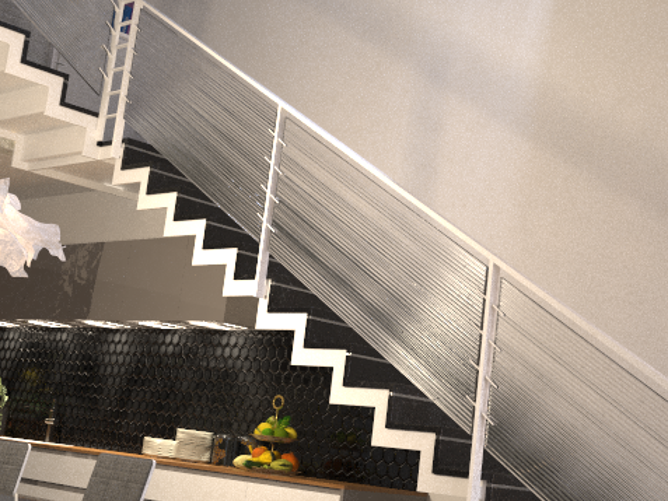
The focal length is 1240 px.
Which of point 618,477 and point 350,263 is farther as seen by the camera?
point 350,263

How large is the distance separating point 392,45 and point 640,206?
6.76 ft

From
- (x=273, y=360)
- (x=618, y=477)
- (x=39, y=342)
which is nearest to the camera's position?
(x=618, y=477)

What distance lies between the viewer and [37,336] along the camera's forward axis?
9.30 meters

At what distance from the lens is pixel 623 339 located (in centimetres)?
571

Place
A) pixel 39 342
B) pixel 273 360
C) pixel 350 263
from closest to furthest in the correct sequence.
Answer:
pixel 350 263
pixel 273 360
pixel 39 342

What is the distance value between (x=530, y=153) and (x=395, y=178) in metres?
0.93

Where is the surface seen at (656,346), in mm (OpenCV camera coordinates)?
(1459, 434, 5585)

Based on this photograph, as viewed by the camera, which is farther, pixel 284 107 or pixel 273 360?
pixel 273 360

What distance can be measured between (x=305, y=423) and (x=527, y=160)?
6.54 feet

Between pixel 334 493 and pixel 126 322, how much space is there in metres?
2.52

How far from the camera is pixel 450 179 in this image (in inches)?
263

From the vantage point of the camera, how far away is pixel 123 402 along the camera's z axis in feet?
27.4

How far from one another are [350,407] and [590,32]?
2394 millimetres

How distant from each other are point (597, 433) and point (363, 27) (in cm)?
357

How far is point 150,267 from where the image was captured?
25.8 ft

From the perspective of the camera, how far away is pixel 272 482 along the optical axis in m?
6.34

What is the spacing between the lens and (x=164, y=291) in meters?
7.71

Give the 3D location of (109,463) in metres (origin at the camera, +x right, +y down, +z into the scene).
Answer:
(-0.97, 0.93, 5.46)

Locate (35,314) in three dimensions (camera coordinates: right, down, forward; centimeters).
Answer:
(-208, 44, 873)

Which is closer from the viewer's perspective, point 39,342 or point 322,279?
point 322,279

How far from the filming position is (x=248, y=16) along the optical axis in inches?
326

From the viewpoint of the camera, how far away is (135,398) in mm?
8285
